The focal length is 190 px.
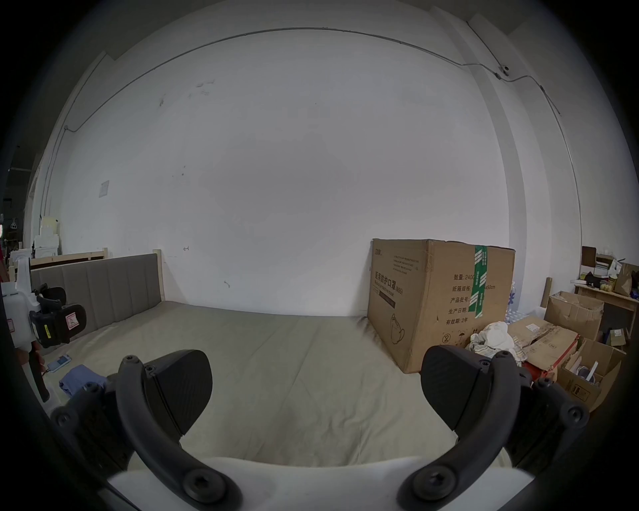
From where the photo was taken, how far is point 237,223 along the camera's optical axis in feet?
3.66

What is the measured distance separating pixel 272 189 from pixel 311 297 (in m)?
0.72

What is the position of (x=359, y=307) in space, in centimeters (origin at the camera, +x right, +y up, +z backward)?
(25.9, -33.7, -118.6)

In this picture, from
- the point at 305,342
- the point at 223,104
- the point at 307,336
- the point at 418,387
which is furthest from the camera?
the point at 223,104

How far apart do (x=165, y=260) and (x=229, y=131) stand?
1055 mm

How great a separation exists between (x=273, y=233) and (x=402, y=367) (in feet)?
3.22

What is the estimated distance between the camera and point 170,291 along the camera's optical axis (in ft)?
3.70

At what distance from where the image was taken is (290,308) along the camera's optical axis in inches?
45.96

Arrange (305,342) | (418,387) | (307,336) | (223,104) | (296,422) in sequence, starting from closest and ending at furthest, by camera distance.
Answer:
(296,422)
(418,387)
(305,342)
(307,336)
(223,104)

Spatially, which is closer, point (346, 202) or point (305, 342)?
point (305, 342)

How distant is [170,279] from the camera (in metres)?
1.12

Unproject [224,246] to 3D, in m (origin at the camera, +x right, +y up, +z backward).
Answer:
(-0.613, 0.065, -1.124)

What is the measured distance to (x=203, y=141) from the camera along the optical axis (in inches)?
41.42

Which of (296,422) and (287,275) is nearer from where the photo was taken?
(296,422)

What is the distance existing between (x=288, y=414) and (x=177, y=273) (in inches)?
48.67

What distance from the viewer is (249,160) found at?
1.08m

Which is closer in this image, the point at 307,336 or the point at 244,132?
the point at 307,336

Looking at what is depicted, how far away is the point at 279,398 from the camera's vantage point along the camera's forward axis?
454 mm

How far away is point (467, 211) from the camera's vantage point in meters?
1.15

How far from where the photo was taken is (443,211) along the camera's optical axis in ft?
3.76

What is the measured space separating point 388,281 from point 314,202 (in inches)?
24.86

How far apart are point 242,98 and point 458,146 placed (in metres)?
1.75

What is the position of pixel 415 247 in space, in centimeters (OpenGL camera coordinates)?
(34.0, 3.1, -61.6)
